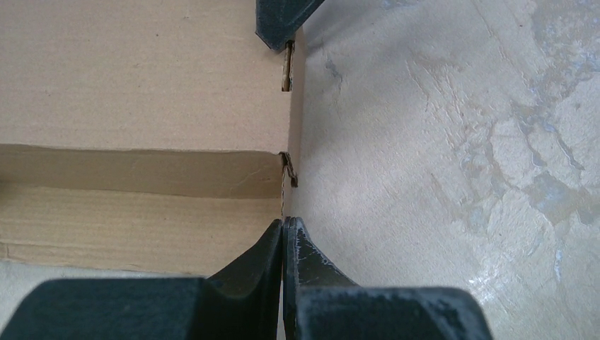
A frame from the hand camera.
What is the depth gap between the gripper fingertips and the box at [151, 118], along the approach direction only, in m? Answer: 0.030 m
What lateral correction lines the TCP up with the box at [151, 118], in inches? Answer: left by 2.5 in
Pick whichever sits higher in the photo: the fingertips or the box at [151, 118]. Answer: the box at [151, 118]
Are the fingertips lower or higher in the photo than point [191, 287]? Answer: higher
